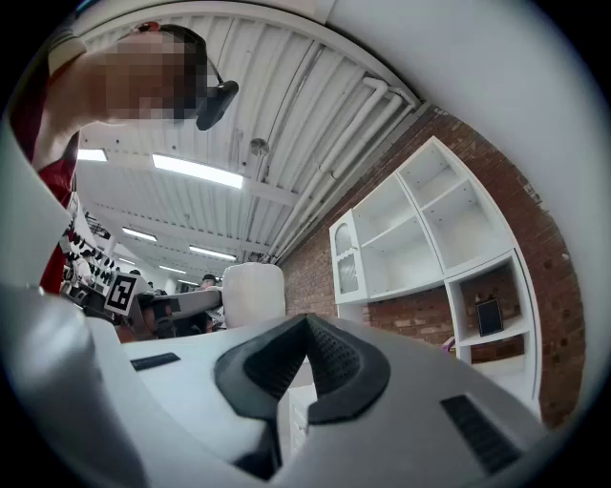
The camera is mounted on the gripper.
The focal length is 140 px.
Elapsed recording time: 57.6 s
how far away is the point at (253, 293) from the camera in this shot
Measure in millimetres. About 182 millimeters.
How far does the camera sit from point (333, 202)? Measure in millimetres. About 1871 millimeters.
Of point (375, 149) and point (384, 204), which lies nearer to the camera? Point (384, 204).
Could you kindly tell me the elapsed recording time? The elapsed recording time is 57.6 s.
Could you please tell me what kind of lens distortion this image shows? Strong fisheye distortion with dark corners
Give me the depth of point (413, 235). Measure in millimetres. About 748 millimeters.
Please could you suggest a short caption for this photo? Gripper's view of a brick-walled workspace
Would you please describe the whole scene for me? This is a wide, tilted fisheye view over a gripper with dark, ridged fingertips in an indoor space. A white shelving unit stands against a brick wall on the right, while a person with a pixelated face, wearing something on their head, leans in at the upper left. Overhead there is a white ribbed ceiling with pipes and long bright lights, and more equipment is visible in the background.
